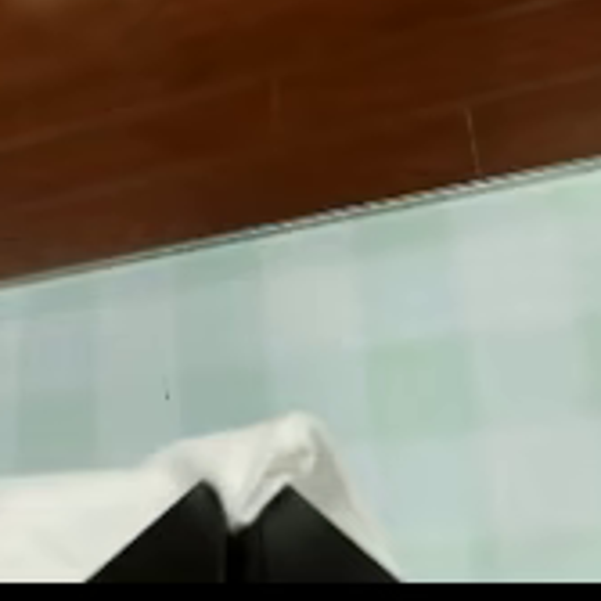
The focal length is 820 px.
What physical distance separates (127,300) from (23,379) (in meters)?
0.060

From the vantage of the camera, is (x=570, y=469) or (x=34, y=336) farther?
(x=34, y=336)

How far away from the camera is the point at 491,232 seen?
324 mm

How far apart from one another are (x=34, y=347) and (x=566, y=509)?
0.229m

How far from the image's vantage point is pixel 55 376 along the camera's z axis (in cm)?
35.7

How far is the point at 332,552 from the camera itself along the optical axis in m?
0.143

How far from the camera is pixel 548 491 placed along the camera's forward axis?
0.961ft

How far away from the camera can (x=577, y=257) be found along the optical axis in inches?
12.34

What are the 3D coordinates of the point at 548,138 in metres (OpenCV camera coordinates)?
(0.096, -0.063, 0.334)

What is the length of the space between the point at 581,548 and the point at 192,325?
0.169 metres

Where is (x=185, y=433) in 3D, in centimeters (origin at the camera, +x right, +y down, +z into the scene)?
(-4.7, 5.5, 33.5)

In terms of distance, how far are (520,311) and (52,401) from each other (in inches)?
7.80

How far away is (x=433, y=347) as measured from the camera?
0.317 m

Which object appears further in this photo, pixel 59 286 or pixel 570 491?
pixel 59 286

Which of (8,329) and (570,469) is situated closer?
(570,469)

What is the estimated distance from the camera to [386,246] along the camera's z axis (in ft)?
1.093

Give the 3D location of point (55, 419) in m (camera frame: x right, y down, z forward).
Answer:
(-0.106, 0.052, 0.351)

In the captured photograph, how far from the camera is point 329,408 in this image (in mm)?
321

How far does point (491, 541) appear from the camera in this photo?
292 millimetres

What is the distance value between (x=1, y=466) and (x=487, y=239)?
225 mm

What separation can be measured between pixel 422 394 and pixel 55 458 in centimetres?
15.7
